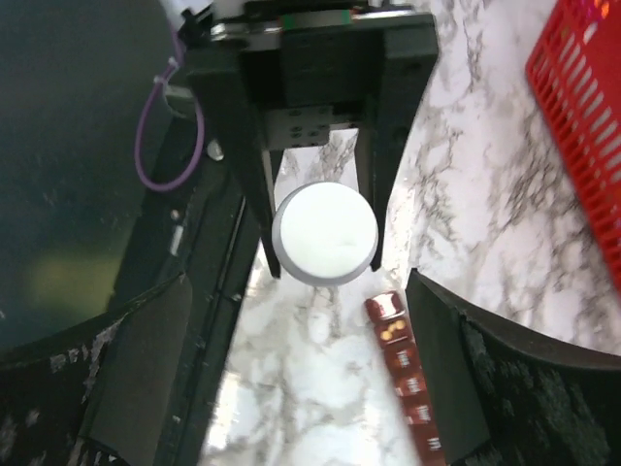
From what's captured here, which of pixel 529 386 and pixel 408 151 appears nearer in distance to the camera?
pixel 529 386

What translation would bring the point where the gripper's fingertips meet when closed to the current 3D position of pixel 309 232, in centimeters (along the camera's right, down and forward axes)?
(0.4, -2.1, 0.2)

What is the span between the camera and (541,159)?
18.77 inches

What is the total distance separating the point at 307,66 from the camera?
158 millimetres

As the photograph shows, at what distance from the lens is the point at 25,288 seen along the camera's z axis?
1.513ft

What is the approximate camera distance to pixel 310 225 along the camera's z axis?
0.151 meters

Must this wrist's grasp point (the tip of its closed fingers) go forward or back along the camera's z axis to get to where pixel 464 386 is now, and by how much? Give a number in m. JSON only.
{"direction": "back", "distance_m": 0.054}

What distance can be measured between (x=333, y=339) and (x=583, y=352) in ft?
1.215

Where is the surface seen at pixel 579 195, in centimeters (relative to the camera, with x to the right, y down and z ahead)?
(31.7, -4.7, 44.8)

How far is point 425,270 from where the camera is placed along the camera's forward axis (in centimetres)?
44.7

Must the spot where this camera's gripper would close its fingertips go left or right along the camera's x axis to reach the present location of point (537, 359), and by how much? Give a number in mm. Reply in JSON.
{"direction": "right", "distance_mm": 46}

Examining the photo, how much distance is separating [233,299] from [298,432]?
16.3 cm

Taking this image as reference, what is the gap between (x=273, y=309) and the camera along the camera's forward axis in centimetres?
44.3

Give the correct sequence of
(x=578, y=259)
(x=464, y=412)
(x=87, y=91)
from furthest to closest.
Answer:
(x=87, y=91) → (x=578, y=259) → (x=464, y=412)

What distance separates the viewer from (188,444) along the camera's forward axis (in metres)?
0.412

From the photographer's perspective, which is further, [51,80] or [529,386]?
[51,80]

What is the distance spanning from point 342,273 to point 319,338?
0.300 m

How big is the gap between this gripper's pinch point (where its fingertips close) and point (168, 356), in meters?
0.052

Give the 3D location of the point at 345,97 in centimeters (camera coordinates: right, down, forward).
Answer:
(1.6, -6.5, 18.1)

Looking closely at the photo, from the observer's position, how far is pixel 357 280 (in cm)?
44.8

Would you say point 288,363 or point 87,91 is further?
point 87,91

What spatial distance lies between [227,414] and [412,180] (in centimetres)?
35.0

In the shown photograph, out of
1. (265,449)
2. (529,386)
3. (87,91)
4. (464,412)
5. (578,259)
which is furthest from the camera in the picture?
(87,91)

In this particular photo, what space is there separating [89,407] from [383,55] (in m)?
0.144

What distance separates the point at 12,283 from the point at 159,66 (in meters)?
0.344

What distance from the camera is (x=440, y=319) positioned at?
0.368 ft

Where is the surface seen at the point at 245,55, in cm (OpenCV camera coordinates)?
(-2.8, -7.4, 15.6)
